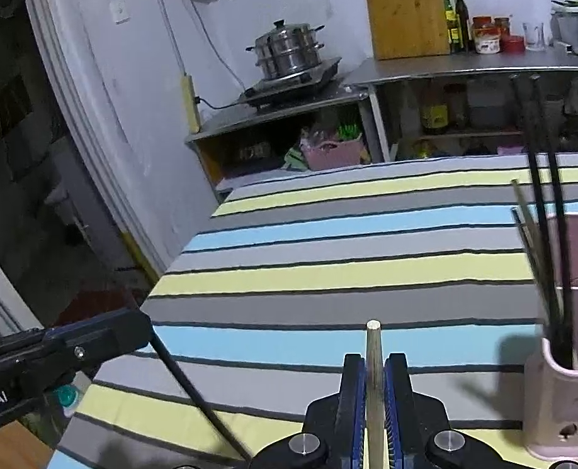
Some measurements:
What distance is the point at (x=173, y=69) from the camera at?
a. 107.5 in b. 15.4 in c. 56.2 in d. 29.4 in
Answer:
c. 56.2 in
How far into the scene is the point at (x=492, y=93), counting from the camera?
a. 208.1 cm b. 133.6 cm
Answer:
b. 133.6 cm
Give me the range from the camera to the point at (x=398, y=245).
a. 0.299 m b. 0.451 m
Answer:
b. 0.451 m
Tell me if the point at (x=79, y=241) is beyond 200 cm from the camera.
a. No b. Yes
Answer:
b. Yes
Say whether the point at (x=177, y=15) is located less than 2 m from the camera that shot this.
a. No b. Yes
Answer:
b. Yes
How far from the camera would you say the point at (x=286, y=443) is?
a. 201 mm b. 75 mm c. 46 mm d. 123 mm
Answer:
b. 75 mm
